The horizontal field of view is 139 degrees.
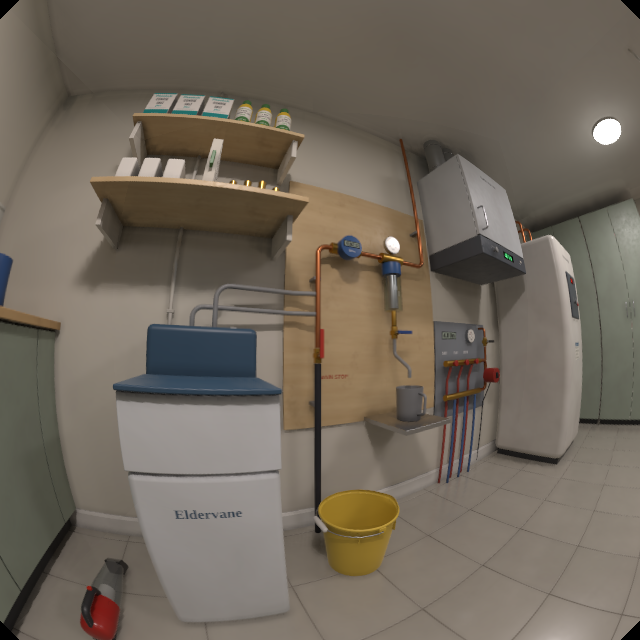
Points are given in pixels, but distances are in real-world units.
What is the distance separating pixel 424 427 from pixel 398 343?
0.458m

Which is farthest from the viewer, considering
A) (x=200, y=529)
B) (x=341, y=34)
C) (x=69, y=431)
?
(x=341, y=34)

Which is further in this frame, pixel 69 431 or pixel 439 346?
pixel 439 346

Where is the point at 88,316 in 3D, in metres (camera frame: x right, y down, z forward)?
(-0.867, -0.013, 0.724)

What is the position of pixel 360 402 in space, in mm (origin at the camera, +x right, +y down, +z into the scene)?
(180, 366, 1127)

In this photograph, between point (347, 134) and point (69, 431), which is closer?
point (69, 431)

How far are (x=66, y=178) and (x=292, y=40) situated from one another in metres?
1.225

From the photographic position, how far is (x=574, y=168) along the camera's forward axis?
3.890 ft

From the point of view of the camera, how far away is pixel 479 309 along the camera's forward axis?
1613 millimetres

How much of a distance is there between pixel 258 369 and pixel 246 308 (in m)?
0.239

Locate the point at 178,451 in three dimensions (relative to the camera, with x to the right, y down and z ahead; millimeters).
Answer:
(-277, 257, 422)

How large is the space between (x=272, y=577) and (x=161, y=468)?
412mm

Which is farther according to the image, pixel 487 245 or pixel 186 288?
pixel 487 245

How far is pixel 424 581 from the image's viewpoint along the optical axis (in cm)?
52.6

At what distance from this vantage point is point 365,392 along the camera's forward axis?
3.751 feet

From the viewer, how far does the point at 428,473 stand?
49.54 inches

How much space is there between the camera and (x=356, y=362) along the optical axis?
3.747 ft

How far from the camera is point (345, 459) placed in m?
1.077

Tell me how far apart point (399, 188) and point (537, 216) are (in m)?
2.025

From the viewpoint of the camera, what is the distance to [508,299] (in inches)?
61.82

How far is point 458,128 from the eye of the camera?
123.7 centimetres

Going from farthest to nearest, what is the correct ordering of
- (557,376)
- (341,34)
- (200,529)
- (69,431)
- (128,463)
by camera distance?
(557,376)
(341,34)
(69,431)
(200,529)
(128,463)

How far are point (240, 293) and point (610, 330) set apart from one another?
9.796 feet
